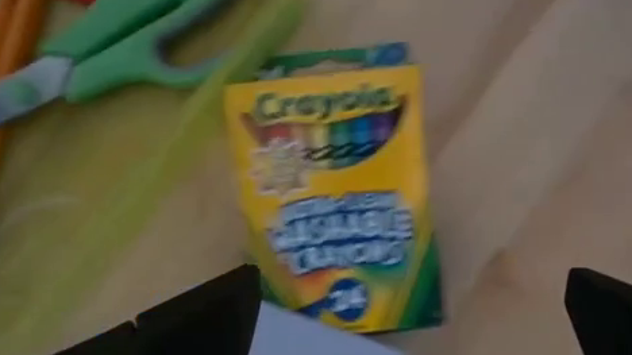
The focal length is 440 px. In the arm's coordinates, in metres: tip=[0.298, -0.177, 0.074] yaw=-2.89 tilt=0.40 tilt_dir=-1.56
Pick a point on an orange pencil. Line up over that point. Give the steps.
Orange pencil: at (20, 12)
Going straight down, the gripper lands at: (393, 269)
Error right in the image ≈ -0.146 m
Error up in the image ≈ 0.102 m
Image right, in the arm's axes = (cos(yaw), sin(yaw)) = (cos(-2.89), sin(-2.89)) = (-0.969, -0.249)
Image up, in the arm's axes = (-sin(yaw), cos(yaw)) = (0.249, -0.969)
Move = error right × image right + error up × image up = -0.146 × (-0.969, -0.249) + 0.102 × (0.249, -0.969) = (0.167, -0.062) m
Goal = tip + move = (0.298, -0.177) + (0.167, -0.062) = (0.465, -0.239) m
Length of the move = √(0.167² + (-0.062)²) = 0.178 m
Lined up already (within 0.02 m)? 0.178 ≥ 0.02, so no
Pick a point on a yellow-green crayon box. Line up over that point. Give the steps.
Yellow-green crayon box: at (327, 147)
Going straight down, the gripper lands at: (393, 269)
Error right in the image ≈ -0.024 m
Error up in the image ≈ 0.046 m
Image right, in the arm's axes = (cos(yaw), sin(yaw)) = (cos(-2.89), sin(-2.89)) = (-0.969, -0.249)
Image up, in the arm's axes = (-sin(yaw), cos(yaw)) = (0.249, -0.969)
Move = error right × image right + error up × image up = -0.024 × (-0.969, -0.249) + 0.046 × (0.249, -0.969) = (0.035, -0.039) m
Goal = tip + move = (0.298, -0.177) + (0.035, -0.039) = (0.333, -0.216) m
Length of the move = √(0.035² + (-0.039)²) = 0.052 m
Lined up already (within 0.02 m)? 0.052 ≥ 0.02, so no
